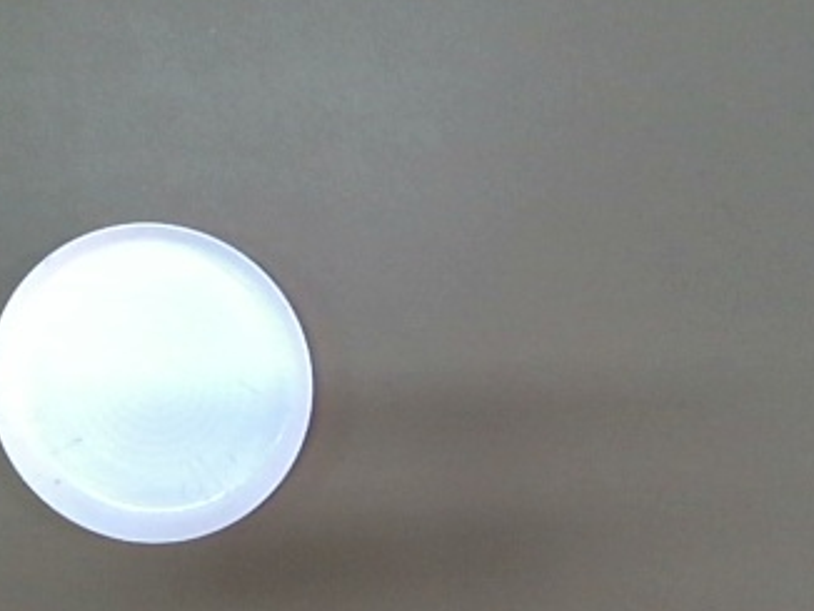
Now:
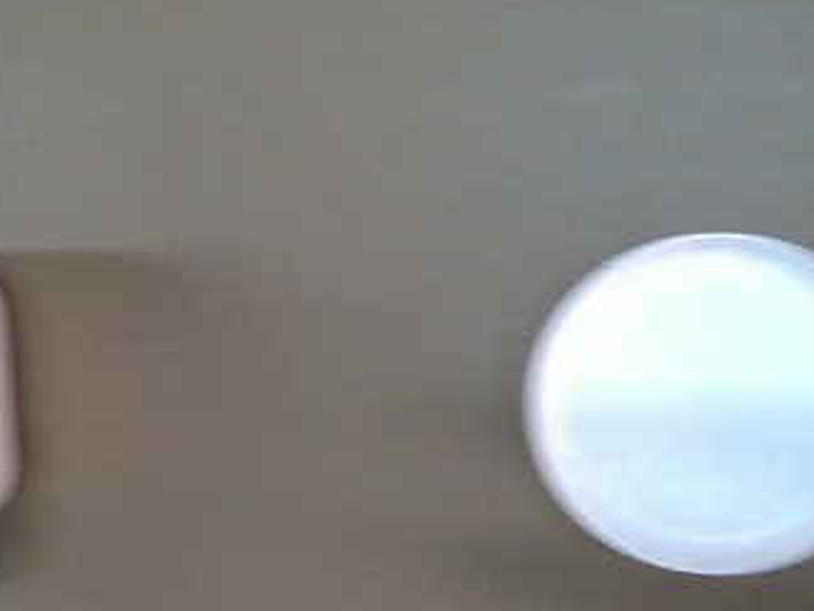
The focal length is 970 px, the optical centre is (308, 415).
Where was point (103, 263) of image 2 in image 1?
out of view
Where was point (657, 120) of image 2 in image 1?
[82, 118]
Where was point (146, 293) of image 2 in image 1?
out of view
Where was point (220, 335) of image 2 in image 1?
out of view
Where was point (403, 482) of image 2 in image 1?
out of view
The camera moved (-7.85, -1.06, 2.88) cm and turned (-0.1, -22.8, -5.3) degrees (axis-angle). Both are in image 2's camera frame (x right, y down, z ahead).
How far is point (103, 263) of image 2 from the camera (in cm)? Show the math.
In image 1: out of view, so can't triangulate
Depth by eye ≈ 66.2 cm
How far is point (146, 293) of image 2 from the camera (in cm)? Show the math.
In image 1: out of view, so can't triangulate
Depth by eye ≈ 65.3 cm
